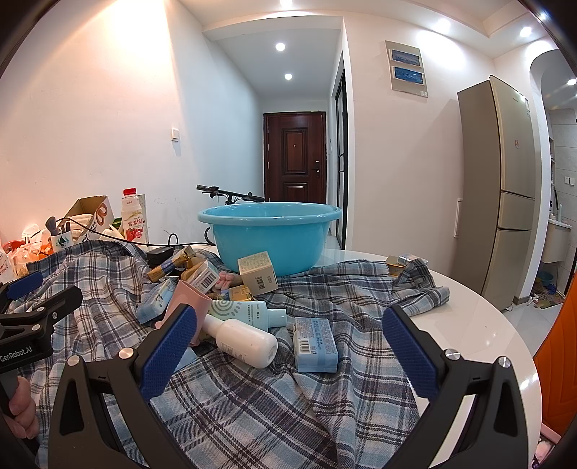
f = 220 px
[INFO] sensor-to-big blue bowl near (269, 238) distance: 35 cm
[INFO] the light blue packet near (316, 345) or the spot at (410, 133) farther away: The spot at (410, 133)
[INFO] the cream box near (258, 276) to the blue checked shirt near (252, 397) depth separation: 17 cm
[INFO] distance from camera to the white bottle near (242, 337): 20 cm
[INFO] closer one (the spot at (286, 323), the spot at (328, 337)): The spot at (328, 337)
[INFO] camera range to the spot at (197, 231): 174 cm
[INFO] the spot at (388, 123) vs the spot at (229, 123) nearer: The spot at (388, 123)
